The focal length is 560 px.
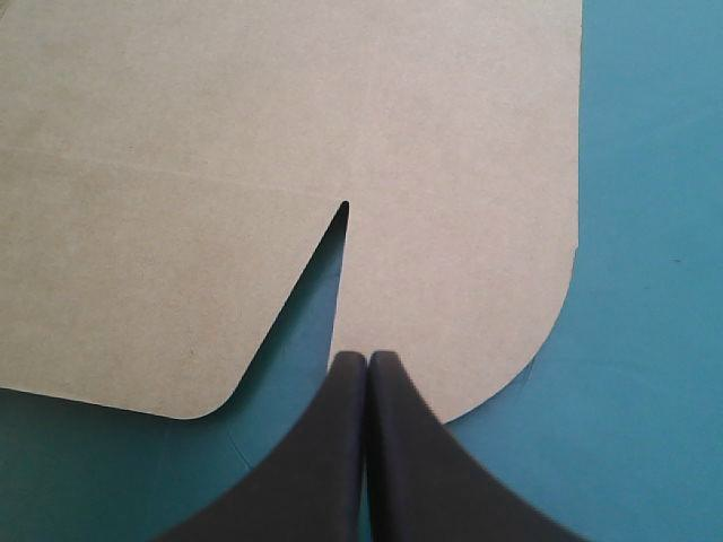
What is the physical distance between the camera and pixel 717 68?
0.217m

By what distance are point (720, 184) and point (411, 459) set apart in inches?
6.93

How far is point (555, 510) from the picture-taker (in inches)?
6.22

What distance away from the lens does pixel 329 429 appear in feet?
0.281

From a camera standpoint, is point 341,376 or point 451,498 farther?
point 341,376

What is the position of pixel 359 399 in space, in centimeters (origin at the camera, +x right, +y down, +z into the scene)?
(0.0, 2.7, 9.6)

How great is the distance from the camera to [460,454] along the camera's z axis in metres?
0.080

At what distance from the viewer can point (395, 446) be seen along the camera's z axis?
0.082m

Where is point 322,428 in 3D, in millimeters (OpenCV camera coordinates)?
(-6, 28, 86)

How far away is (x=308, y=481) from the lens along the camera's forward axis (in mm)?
72

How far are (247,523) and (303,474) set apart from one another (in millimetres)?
13

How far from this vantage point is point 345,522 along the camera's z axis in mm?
62

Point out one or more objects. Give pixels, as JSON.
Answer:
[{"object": "narrow notch", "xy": [333, 260]}]

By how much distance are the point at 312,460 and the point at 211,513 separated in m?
0.017

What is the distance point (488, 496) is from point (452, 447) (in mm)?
13

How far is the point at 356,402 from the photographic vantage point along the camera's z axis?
9.4cm
